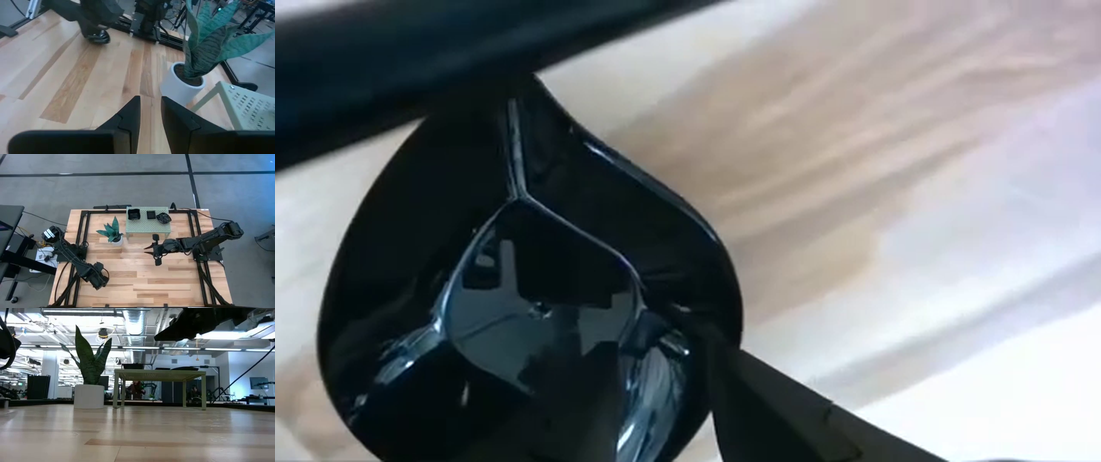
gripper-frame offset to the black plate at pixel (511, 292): 3.4 centimetres left, 1.7 centimetres up, 0.3 centimetres forward
